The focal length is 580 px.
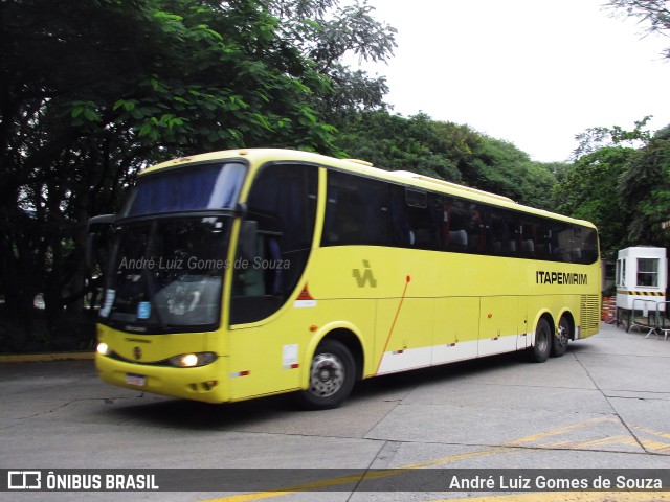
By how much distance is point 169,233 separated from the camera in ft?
21.9

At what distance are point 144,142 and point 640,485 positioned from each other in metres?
8.60

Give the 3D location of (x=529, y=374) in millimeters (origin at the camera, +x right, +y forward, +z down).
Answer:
(3633, 10766, 2321)

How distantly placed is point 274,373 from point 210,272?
4.74 ft

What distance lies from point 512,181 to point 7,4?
3021 cm

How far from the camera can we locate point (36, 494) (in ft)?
14.9

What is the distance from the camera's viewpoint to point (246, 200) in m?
6.52

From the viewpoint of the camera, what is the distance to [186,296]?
6.35 m

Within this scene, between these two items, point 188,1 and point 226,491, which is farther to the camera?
point 188,1

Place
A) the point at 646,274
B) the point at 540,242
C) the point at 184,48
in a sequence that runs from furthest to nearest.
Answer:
the point at 646,274 > the point at 540,242 > the point at 184,48

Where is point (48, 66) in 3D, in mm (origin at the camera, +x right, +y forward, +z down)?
(-5220, 10492, -3369)

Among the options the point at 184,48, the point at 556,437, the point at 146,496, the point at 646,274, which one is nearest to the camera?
the point at 146,496

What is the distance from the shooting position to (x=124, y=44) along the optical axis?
10.4m

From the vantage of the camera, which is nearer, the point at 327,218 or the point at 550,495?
the point at 550,495

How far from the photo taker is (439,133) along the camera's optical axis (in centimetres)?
3206

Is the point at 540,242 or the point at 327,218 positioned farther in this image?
the point at 540,242

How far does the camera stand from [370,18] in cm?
1966

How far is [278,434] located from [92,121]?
20.1 feet

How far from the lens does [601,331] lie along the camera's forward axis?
20.8 m

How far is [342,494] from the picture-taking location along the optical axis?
4570mm

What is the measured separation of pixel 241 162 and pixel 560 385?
646 cm

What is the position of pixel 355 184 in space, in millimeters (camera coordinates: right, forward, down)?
(285, 8039, -929)

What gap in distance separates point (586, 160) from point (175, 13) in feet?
76.4
